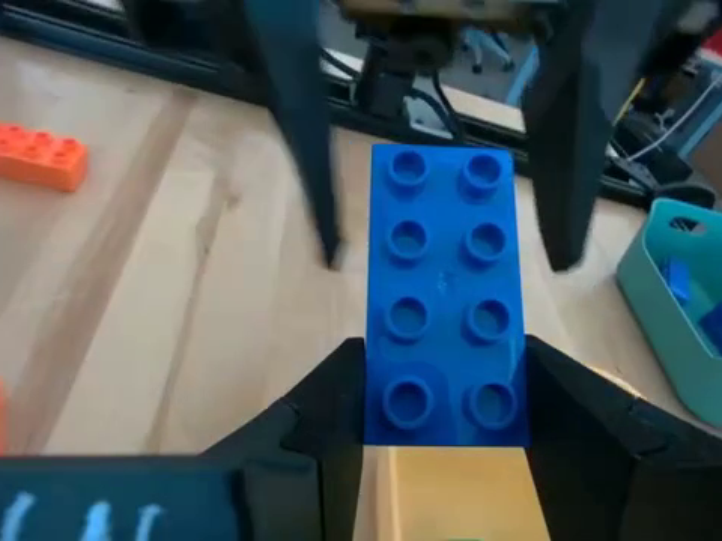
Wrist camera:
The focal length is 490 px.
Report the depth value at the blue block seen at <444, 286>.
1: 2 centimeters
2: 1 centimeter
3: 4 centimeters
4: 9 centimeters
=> 4
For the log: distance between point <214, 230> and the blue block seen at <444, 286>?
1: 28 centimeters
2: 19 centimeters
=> 1
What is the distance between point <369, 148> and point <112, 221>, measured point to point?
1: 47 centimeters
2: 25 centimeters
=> 2
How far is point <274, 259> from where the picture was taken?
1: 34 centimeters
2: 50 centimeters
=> 1
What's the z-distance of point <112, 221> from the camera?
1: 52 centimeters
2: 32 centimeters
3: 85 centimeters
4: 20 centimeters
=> 2
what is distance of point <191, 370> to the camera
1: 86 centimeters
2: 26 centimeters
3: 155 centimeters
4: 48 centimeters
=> 2
